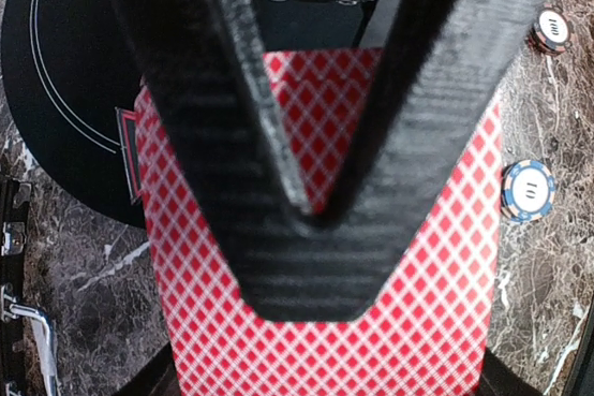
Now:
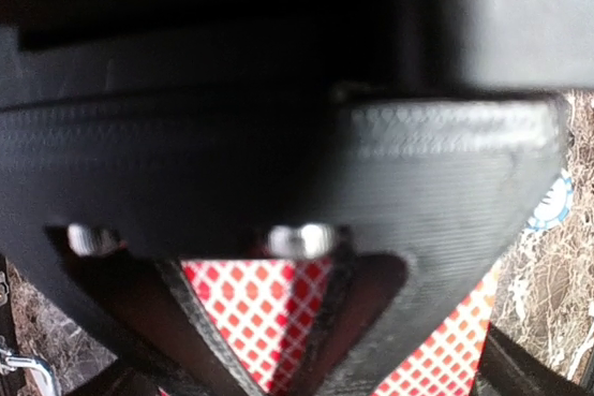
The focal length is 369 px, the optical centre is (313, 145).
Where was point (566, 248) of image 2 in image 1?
[550, 244]
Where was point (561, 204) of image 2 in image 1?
[543, 199]
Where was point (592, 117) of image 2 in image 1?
[575, 127]
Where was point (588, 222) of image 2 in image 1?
[571, 222]
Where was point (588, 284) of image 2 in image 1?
[571, 283]
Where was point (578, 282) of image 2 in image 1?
[562, 280]
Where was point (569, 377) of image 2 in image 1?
[554, 379]
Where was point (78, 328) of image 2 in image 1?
[89, 282]
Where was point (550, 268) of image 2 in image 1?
[534, 262]
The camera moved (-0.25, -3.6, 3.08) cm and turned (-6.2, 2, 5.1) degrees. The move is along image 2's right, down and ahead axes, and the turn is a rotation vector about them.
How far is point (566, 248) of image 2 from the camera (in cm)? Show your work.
Same point in image 1: (550, 244)
Lens distortion: too large to triangulate
Depth by eye ≈ 19.2 cm
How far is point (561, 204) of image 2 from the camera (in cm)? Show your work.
Same point in image 1: (543, 199)
Lens distortion: too large to triangulate
Depth by eye ≈ 18.4 cm
